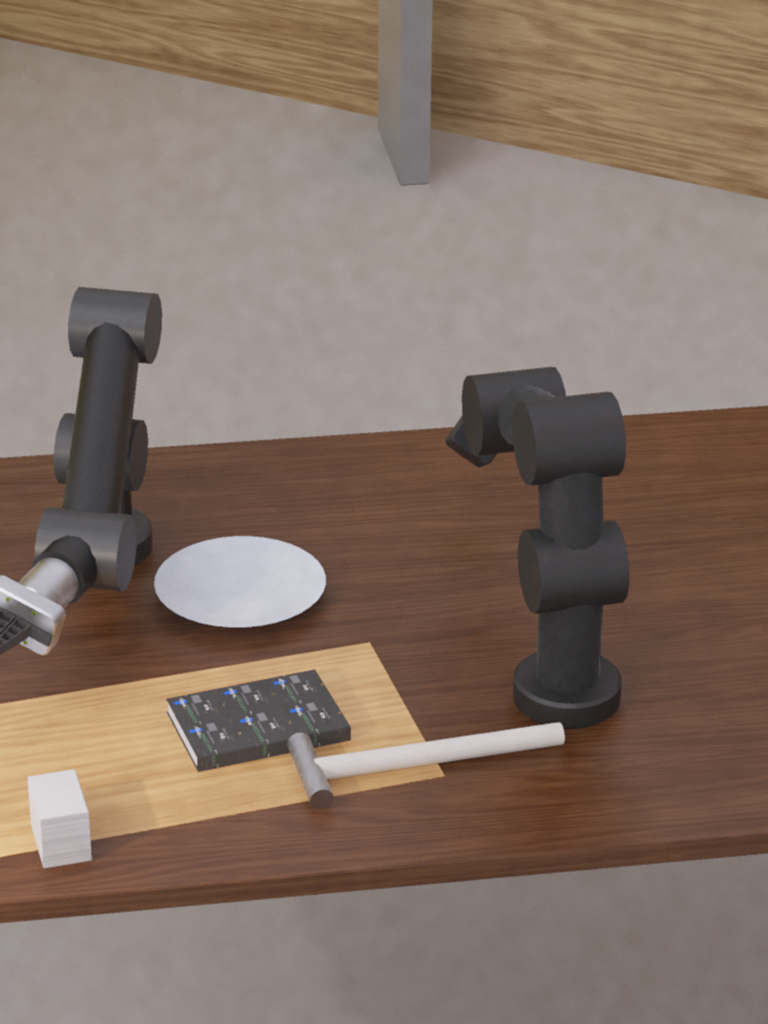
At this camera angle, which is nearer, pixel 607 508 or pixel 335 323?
pixel 607 508

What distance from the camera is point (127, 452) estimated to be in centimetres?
322.2

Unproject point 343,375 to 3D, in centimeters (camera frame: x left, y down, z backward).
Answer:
(8.0, -27.0, -533.8)

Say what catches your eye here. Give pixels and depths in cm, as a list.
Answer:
- plate (240, 581): 335.2 cm
- hammer (409, 756): 300.6 cm

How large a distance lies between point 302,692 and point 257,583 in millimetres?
270

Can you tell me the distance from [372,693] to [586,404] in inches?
17.34

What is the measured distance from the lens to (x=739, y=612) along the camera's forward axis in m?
3.306

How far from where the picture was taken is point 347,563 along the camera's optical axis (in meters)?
3.398

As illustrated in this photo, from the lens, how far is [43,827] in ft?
9.295

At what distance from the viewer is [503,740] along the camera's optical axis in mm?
3031

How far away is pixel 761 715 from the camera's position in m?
3.116

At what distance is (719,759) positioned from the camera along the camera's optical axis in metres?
3.041

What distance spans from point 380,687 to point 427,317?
248.0 centimetres

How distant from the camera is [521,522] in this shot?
137.31 inches

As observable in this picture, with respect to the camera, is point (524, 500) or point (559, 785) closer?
point (559, 785)

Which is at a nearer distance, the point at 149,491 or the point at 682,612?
the point at 682,612

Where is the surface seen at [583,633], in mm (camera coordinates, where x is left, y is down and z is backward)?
(-225, 137, -3053)

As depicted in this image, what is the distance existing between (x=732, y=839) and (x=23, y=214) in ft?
11.281
